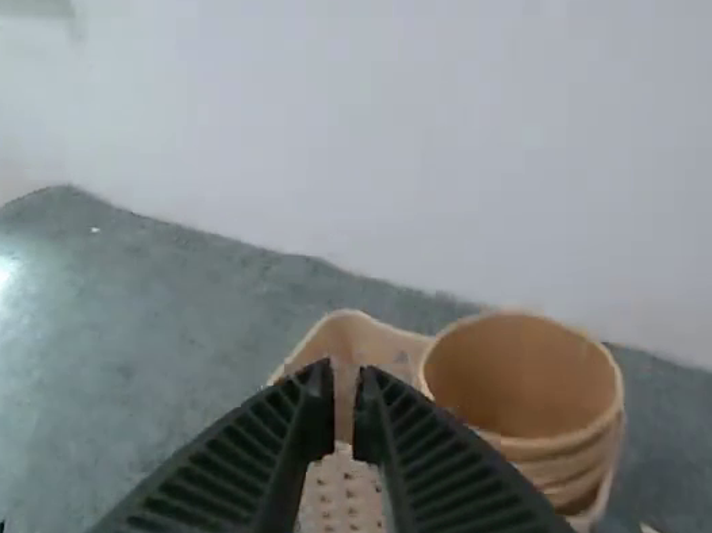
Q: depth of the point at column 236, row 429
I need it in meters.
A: 0.10m.
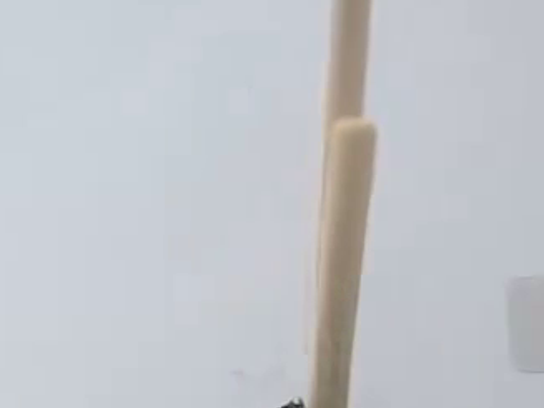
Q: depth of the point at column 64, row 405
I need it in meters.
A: 0.57m.
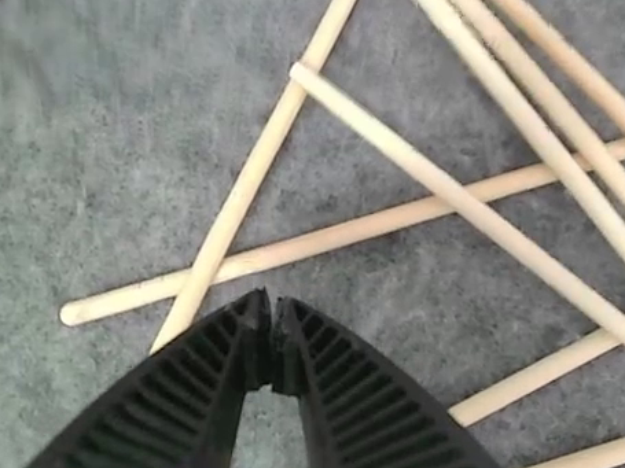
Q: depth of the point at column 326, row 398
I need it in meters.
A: 0.10m.
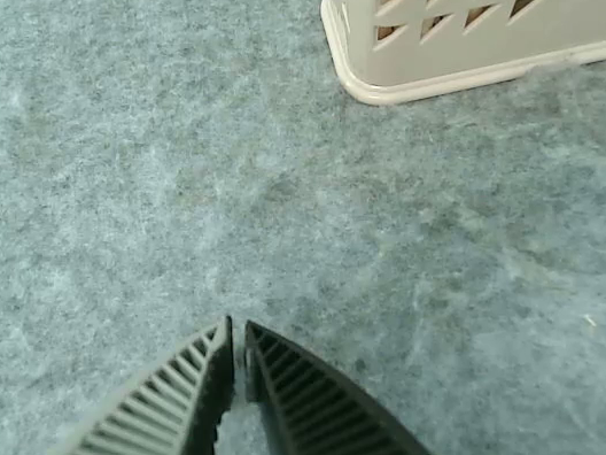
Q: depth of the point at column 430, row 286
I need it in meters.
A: 0.16m.
